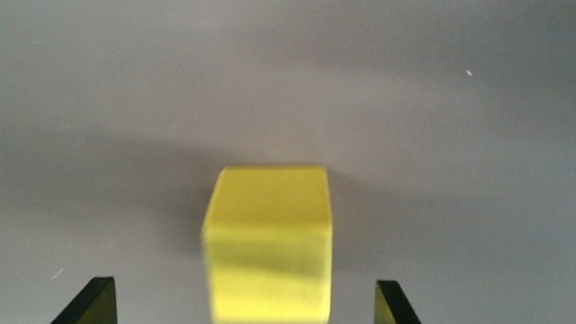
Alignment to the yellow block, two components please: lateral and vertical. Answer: 0.3 in right and 0.6 in up should do it.
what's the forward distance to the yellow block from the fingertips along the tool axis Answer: Something like 0.2 in.
